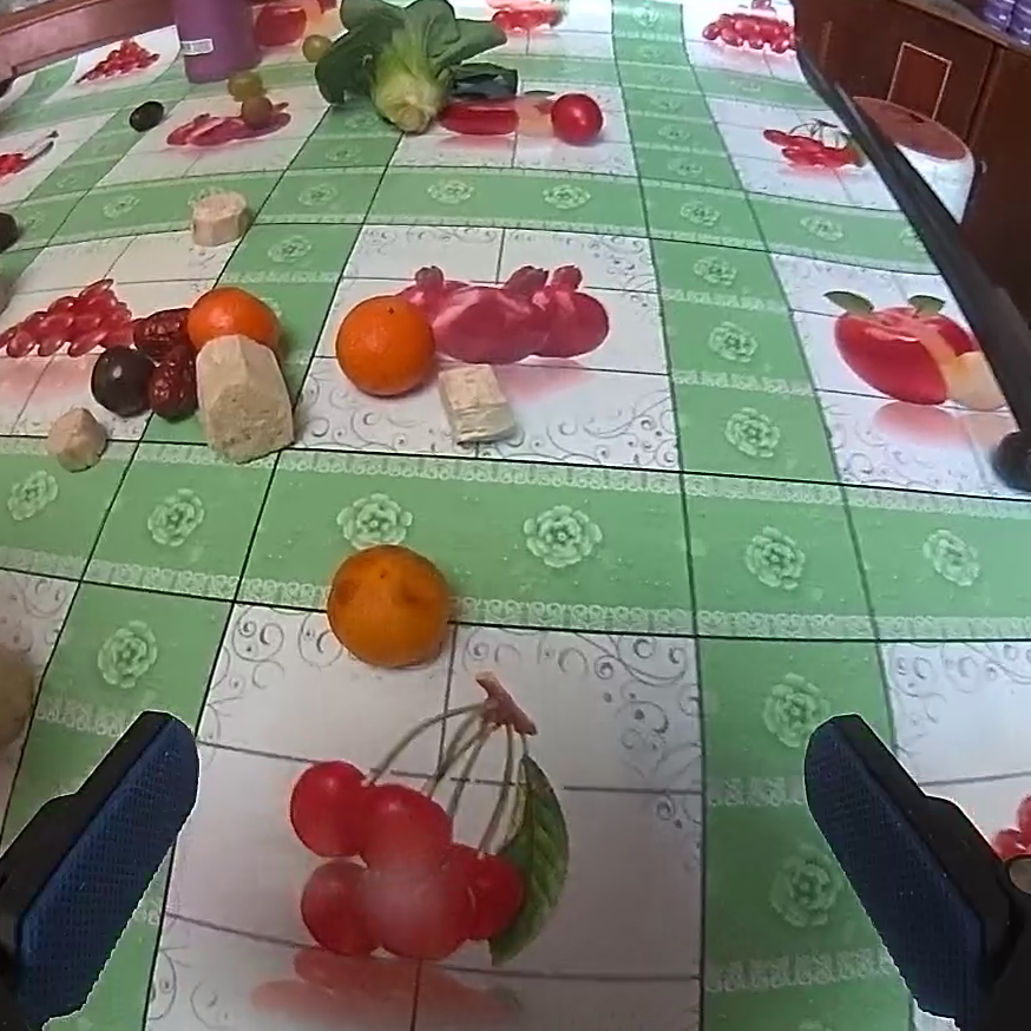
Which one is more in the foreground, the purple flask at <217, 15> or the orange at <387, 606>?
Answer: orange
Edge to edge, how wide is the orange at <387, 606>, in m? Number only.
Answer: 0.03
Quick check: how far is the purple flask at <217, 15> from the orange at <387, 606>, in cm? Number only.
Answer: 51
